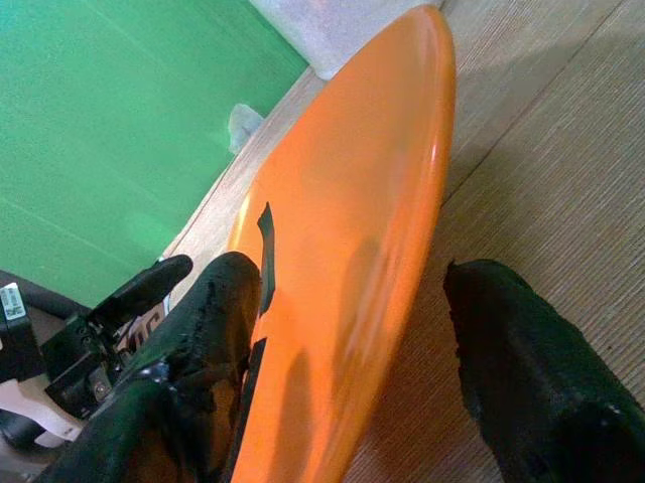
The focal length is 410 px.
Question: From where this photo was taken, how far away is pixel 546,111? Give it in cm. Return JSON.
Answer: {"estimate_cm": 15.1}

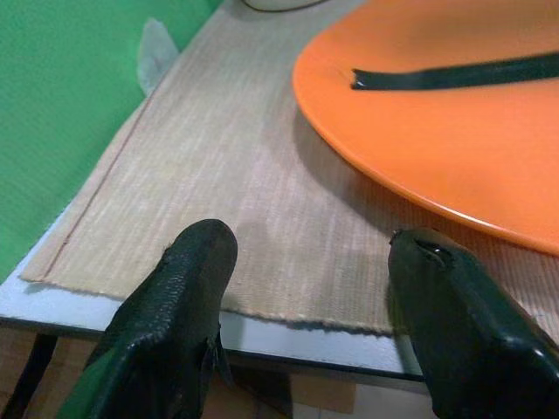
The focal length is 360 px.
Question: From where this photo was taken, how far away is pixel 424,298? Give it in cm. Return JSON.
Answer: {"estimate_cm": 8.0}

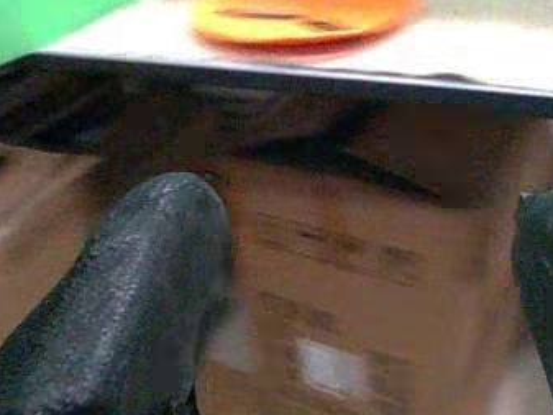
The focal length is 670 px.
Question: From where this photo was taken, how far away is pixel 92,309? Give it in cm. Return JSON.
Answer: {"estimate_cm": 6.8}

